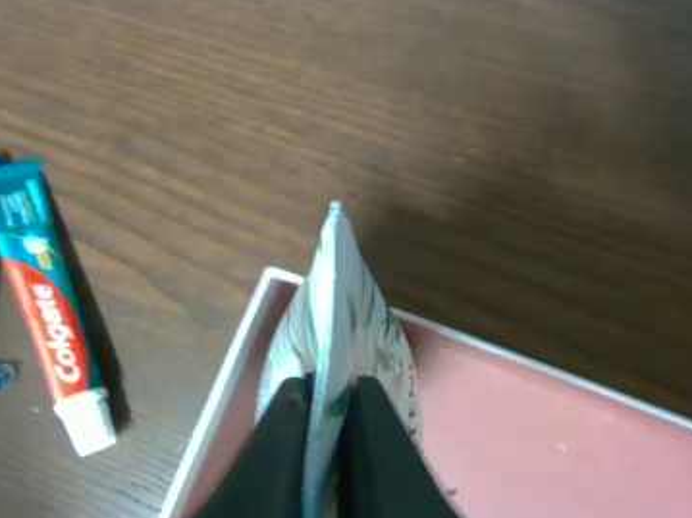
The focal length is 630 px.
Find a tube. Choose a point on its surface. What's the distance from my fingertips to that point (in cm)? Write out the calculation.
Where the fingertips would meet: pixel (324, 429), depth ≈ 9.5 cm
Tube: pixel (8, 189), depth ≈ 30.4 cm
Forward = object depth - fingertip depth = 30.4 - 9.5 = 20.9 cm
Right of the fingertips ≈ -15.5 cm
Down from the fingertips ≈ -4.0 cm
Total distance = √(forward² + right² + down²) = √(20.9² + (-15.5)² + (-4.0)²) = 26.3 cm
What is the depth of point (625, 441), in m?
0.247
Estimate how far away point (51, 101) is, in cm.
32.6
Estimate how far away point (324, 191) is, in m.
0.294
